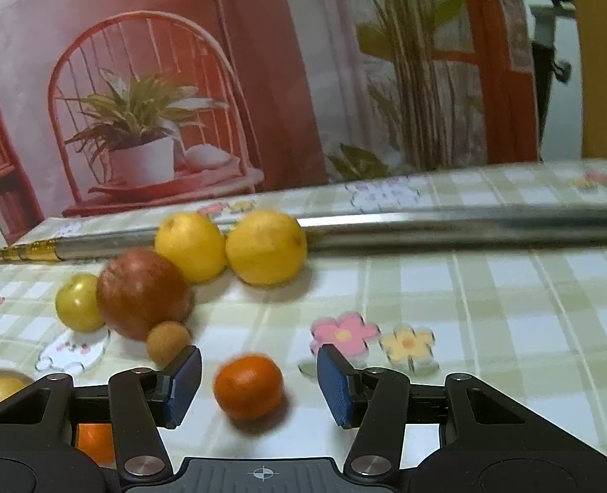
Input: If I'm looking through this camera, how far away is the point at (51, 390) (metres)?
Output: 0.072
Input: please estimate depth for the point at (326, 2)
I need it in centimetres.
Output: 51.7
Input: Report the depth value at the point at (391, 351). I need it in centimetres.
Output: 21.1
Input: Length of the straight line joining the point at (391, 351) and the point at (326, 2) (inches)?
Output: 21.1
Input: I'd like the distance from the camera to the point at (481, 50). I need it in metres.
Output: 0.519
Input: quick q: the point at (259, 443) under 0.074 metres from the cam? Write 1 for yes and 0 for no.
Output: 0
